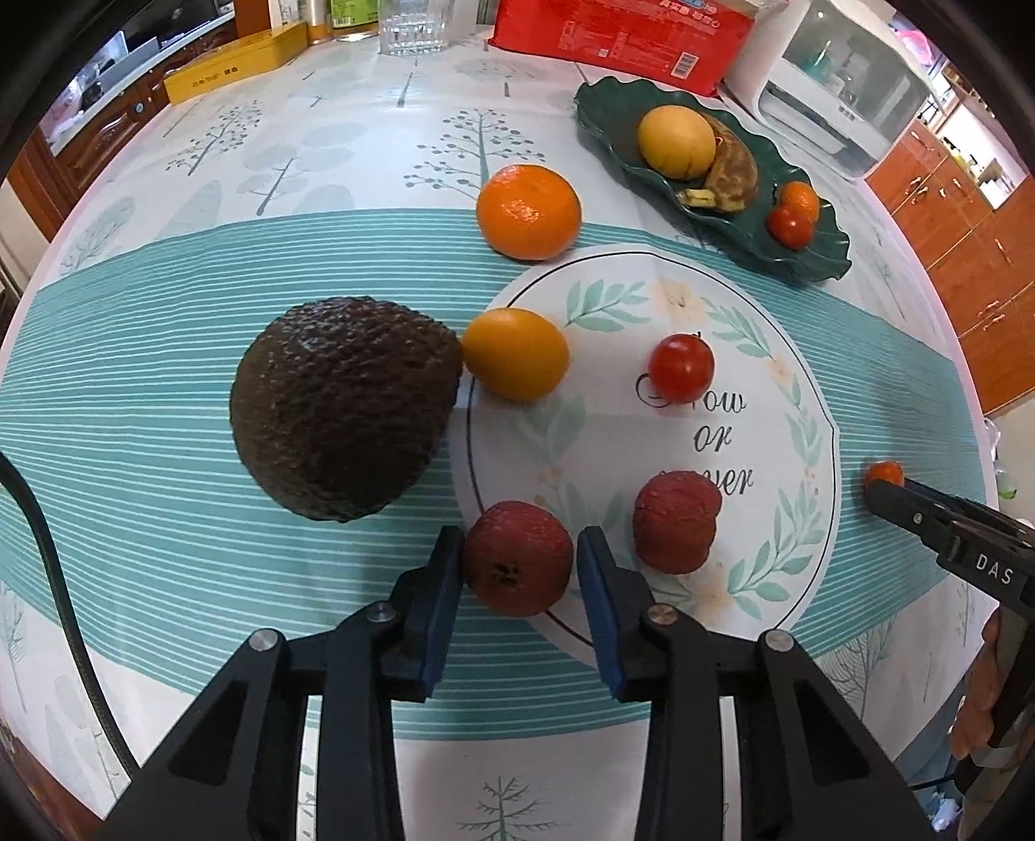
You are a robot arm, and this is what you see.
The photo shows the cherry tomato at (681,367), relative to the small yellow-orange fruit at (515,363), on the right.
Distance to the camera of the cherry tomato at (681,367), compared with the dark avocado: farther.
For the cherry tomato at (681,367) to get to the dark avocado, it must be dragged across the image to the left.
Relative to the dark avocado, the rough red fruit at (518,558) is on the right in the image.
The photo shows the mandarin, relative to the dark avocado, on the right.
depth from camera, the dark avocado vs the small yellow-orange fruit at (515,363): closer
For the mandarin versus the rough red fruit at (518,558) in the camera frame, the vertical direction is up.
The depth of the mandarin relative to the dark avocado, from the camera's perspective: farther.
